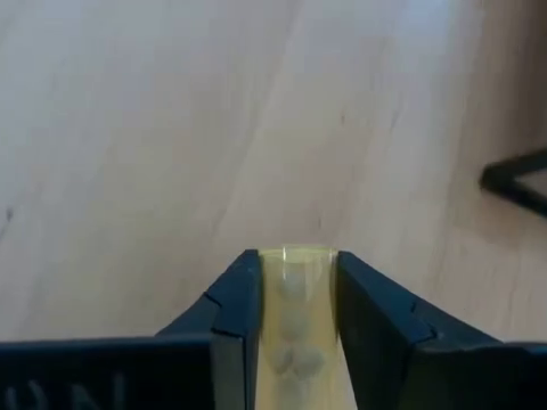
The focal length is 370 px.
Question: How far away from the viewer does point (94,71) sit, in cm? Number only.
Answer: 13.4

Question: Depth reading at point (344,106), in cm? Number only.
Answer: 16.6

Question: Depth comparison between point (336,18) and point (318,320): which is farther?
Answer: point (336,18)

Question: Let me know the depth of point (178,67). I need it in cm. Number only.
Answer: 14.4

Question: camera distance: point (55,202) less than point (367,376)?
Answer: no

